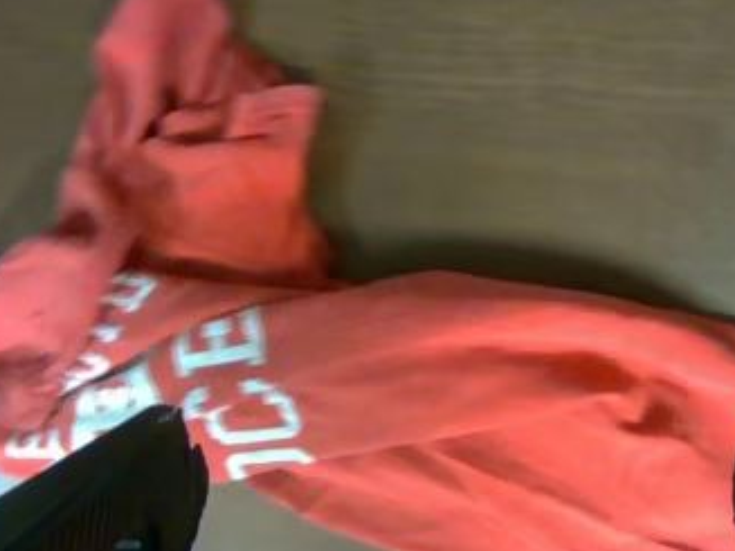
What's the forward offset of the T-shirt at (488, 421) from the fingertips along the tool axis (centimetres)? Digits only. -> 23.3
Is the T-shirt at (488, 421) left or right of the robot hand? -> right
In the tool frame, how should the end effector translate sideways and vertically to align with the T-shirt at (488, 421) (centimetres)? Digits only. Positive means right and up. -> 1.0, -16.5
